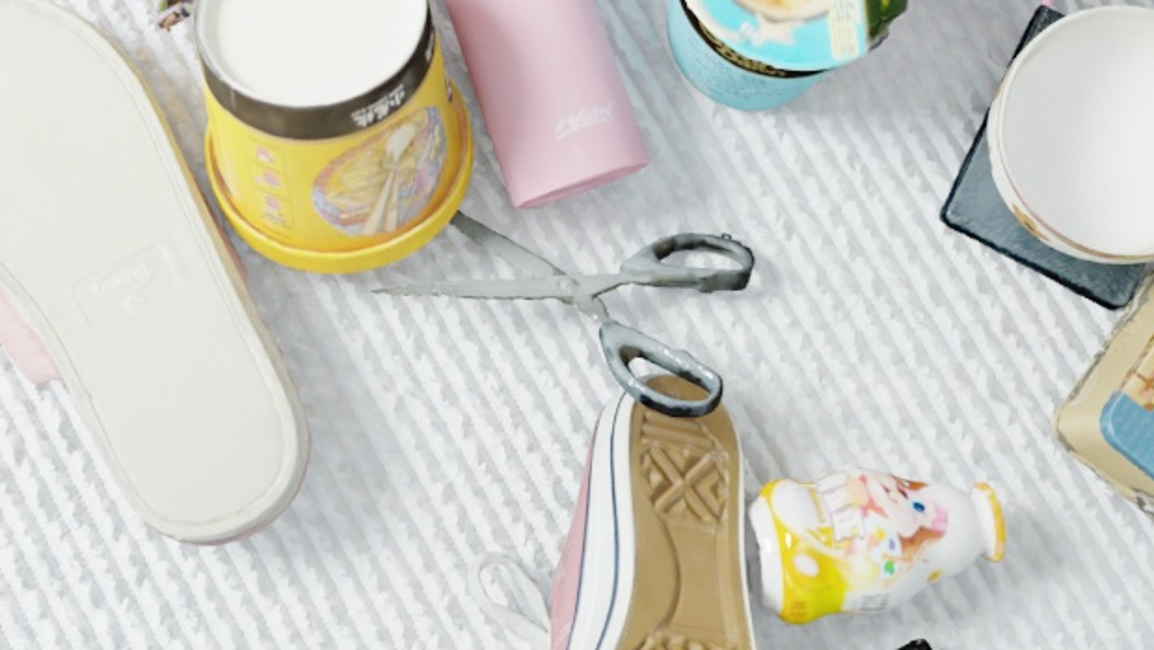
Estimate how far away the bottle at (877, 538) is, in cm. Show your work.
Endpoints: (757, 556), (1003, 517)
Physical size ≈ 10.8 cm
Size in pixels = √((1003 - 757)² + (556 - 517)²) = 249 px
Focal length ≈ 1710 px
Distance = focal length · physical size / size in pixels = 1710 · 10.8 / 249 = 74.2 cm
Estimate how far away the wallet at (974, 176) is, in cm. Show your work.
Endpoints: (1061, 13), (951, 230)
Physical size ≈ 11.5 cm
Size in pixels = √((1061 - 951)² + (230 - 13)²) = 243 px
Distance = focal length · physical size / size in pixels = 1710 · 11.5 / 243 = 80.9 cm
